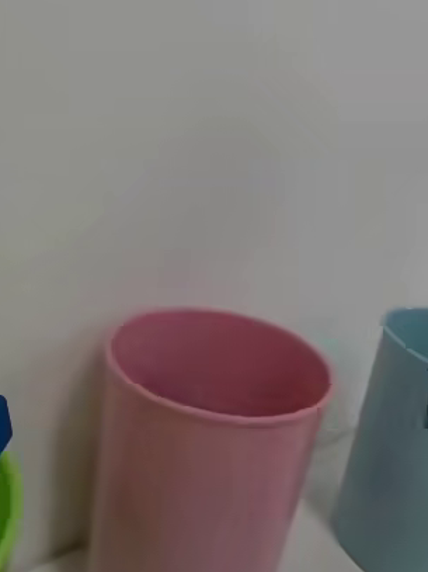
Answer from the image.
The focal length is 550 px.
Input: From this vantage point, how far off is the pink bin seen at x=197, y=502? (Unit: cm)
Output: The camera is 35.2 cm from the pink bin seen at x=197, y=502.
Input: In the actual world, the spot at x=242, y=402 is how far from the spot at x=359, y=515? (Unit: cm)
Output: Close to 16.3 cm.
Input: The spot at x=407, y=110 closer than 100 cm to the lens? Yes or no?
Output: yes
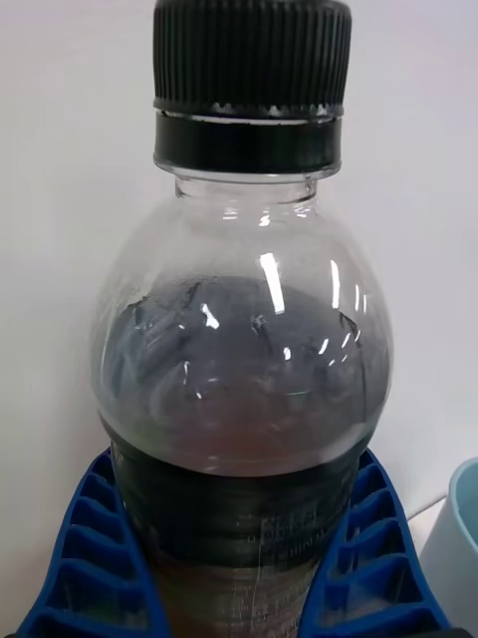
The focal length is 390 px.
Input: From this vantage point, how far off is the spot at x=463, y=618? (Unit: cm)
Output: The camera is 25.0 cm from the spot at x=463, y=618.
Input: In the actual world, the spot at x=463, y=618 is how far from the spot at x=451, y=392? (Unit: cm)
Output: Close to 20.8 cm.
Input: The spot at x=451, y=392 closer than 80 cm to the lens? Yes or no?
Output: yes
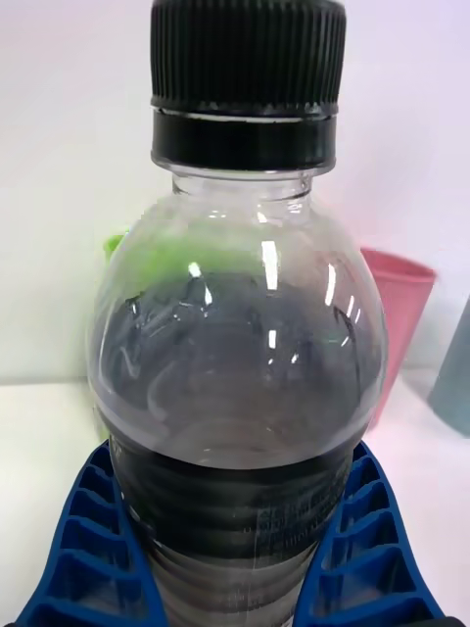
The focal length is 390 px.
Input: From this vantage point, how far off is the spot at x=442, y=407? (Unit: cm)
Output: The camera is 57.8 cm from the spot at x=442, y=407.
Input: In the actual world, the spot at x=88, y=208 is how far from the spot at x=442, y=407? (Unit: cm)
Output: Close to 56.6 cm.
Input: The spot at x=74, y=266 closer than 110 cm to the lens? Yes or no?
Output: yes
